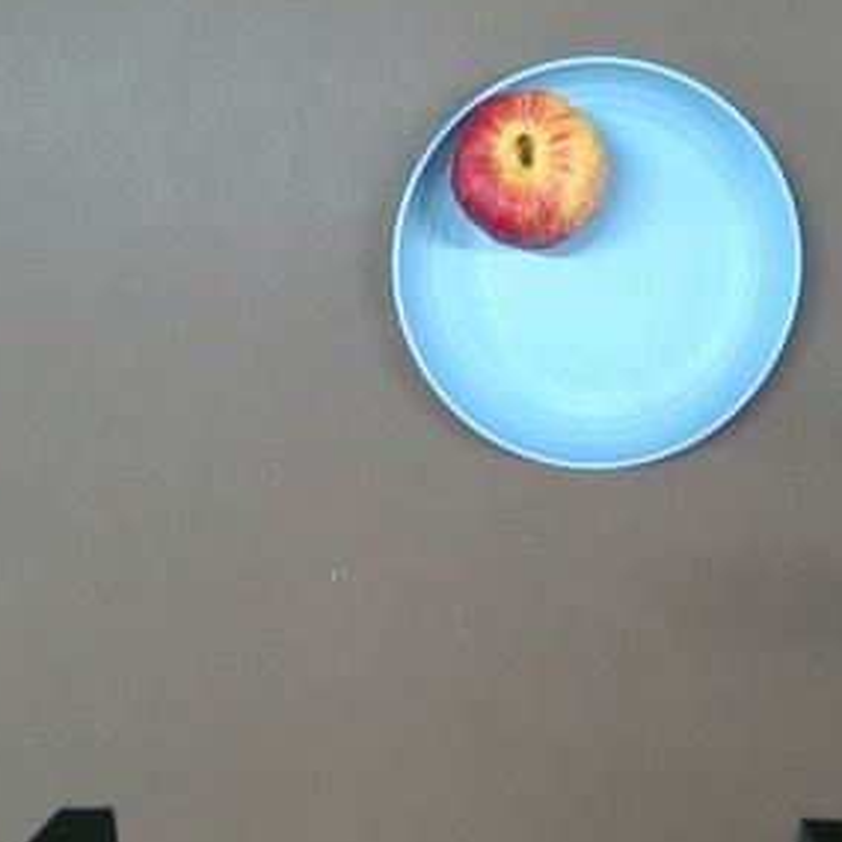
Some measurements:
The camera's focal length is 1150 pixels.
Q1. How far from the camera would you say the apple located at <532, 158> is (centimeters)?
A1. Approx. 51.8 cm

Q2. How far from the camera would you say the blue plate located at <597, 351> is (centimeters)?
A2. Approx. 58.7 cm

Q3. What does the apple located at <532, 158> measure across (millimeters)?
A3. Approx. 70 mm

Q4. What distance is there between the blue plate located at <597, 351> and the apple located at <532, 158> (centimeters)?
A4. Approx. 11.2 cm

